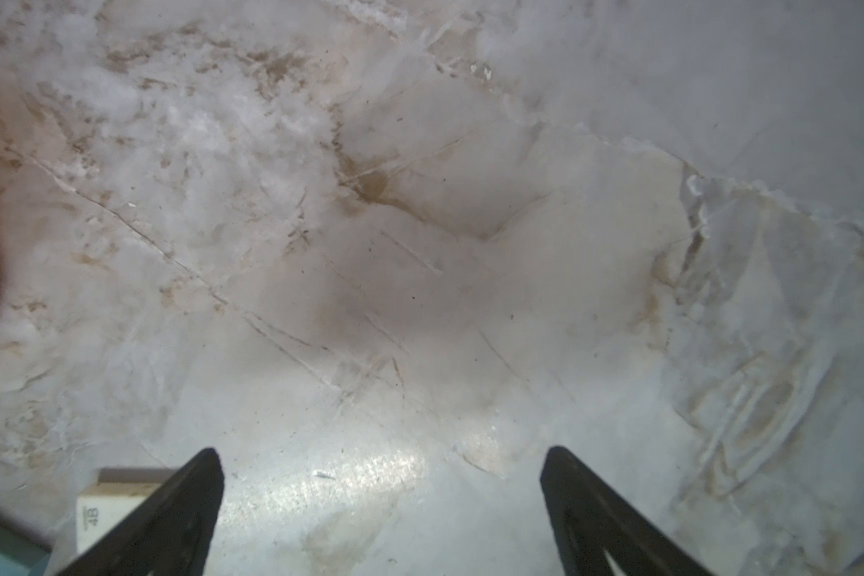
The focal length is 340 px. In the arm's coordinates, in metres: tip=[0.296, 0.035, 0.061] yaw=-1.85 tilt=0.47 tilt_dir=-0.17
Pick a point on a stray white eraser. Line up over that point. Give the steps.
Stray white eraser: pixel (109, 499)
Where the gripper would land: (393, 403)
Gap right in the image ≈ -0.116 m
Gap up in the image ≈ -0.037 m
Image right, in the arm's axes = (cos(yaw), sin(yaw)) = (cos(-1.85), sin(-1.85)) = (-0.276, -0.961)
Image up, in the arm's axes = (-sin(yaw), cos(yaw)) = (0.961, -0.276)
Move = gap right · image right + gap up · image up = -0.116 · (-0.276, -0.961) + (-0.037) · (0.961, -0.276) = (-0.004, 0.122) m
Target = tip + move = (0.296, 0.035) + (-0.004, 0.122) = (0.292, 0.157) m
Length of the move = √((-0.004)² + 0.122²) = 0.122 m
Lined up before moving (within 0.02 m)? 0.122 ≥ 0.02, so no
